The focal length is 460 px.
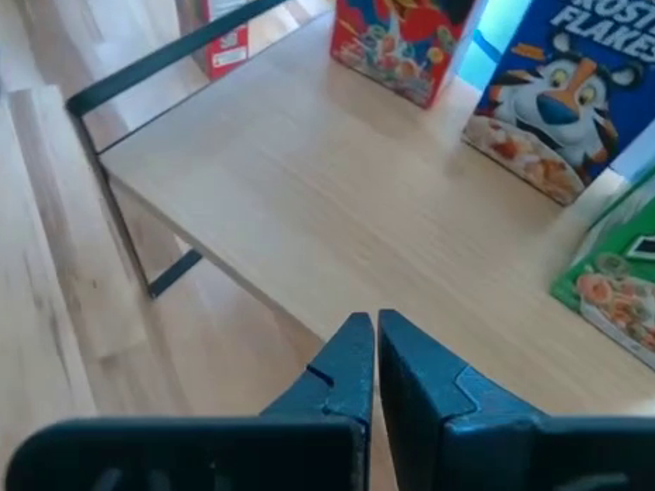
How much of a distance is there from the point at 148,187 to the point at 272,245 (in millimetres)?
65

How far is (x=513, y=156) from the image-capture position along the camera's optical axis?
24.7 cm

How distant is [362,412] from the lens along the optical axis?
6.0 cm

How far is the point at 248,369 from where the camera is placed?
0.326 meters

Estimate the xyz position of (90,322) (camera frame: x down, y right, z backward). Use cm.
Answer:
(5.5, -16.8, -32.6)

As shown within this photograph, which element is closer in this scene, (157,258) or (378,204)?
(378,204)

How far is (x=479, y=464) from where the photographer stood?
1.86 inches

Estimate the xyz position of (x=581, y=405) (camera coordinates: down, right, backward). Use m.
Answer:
(0.068, 0.108, -0.192)

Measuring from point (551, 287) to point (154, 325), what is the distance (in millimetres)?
262

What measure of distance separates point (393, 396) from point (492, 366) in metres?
0.128

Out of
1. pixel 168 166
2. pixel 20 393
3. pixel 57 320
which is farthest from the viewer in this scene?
pixel 57 320

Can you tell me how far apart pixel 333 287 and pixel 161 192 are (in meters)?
0.093

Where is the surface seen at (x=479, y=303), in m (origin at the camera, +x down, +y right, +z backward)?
(0.027, 0.070, -0.210)

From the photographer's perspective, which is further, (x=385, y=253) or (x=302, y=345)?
(x=302, y=345)

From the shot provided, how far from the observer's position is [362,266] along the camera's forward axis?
211mm

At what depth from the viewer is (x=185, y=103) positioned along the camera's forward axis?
0.248 m

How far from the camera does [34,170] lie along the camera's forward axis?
38.4cm

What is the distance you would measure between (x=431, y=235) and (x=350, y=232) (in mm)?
41

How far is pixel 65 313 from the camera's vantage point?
1.071ft

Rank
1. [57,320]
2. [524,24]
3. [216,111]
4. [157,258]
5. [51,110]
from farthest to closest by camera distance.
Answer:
[51,110], [157,258], [57,320], [216,111], [524,24]

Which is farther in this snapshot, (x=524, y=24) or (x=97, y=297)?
(x=97, y=297)

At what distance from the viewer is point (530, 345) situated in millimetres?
203

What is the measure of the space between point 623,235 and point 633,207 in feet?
0.043
